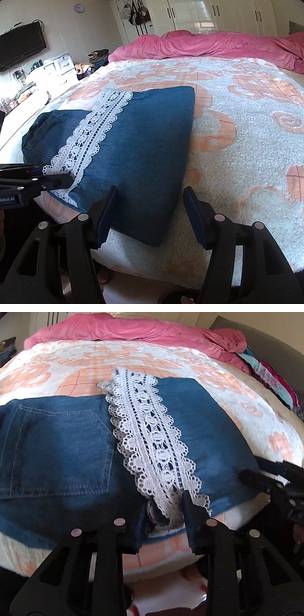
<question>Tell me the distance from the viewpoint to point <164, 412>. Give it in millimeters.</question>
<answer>160 millimeters.</answer>
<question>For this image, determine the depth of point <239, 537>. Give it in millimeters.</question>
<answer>61 millimeters.</answer>
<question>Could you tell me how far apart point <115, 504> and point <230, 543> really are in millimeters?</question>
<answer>84 millimeters.</answer>
